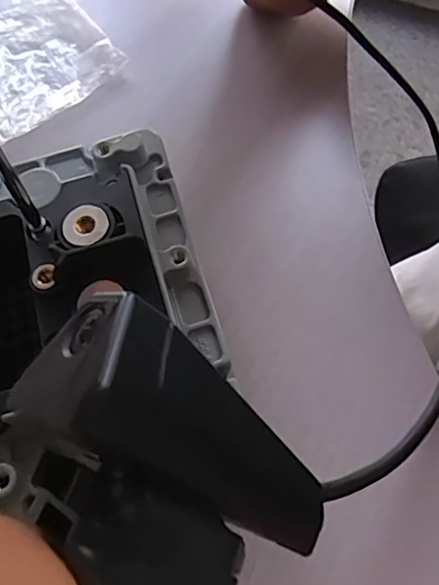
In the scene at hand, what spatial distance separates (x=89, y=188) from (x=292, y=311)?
109 millimetres

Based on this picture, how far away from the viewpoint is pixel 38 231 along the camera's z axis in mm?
221

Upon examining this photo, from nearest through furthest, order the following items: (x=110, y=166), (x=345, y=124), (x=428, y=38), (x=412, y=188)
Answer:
(x=110, y=166) < (x=345, y=124) < (x=412, y=188) < (x=428, y=38)

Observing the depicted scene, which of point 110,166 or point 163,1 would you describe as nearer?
point 110,166

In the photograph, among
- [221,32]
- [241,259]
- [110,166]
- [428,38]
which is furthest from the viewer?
[428,38]

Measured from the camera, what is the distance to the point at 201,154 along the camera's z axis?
309 mm

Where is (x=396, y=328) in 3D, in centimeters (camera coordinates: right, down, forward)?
(8.1, 1.6, 26.2)

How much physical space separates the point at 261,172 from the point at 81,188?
0.363 ft

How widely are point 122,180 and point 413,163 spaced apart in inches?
18.16

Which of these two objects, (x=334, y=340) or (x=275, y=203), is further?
(x=275, y=203)

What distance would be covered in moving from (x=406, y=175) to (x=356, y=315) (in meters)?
0.388

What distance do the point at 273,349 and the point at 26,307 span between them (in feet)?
0.364

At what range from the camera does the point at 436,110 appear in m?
1.251

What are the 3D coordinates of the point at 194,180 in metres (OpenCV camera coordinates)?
(-0.014, -0.062, 0.303)

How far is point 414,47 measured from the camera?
1289 mm

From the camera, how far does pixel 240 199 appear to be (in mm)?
296

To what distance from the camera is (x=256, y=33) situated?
0.342 metres

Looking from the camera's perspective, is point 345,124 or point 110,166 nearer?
point 110,166

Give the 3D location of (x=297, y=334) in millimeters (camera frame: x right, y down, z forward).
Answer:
(36, 19, 263)

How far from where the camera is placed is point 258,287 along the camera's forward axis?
27.1 centimetres

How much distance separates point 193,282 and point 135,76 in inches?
6.58

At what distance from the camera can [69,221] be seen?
0.215m

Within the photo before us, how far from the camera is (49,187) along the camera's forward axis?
0.232 metres
